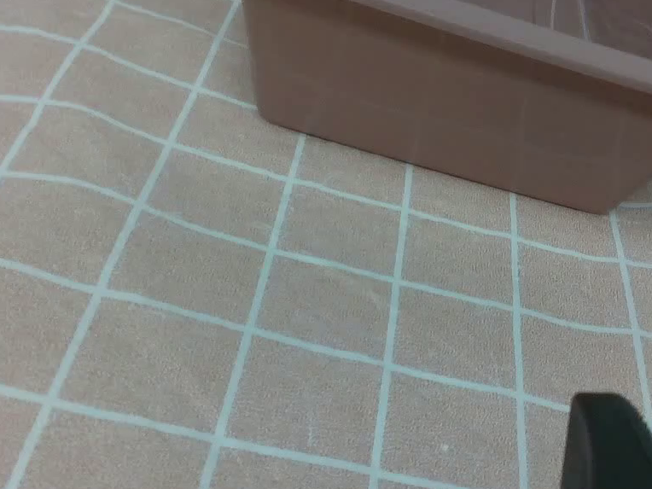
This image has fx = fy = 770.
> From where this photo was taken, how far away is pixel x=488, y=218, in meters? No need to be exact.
0.32 m
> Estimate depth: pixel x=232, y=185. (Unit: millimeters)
299 mm
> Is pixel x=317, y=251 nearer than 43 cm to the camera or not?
yes
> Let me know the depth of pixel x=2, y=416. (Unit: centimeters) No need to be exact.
22 cm
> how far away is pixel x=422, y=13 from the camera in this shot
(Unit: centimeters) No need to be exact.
25 cm
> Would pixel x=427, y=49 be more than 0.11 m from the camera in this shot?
yes
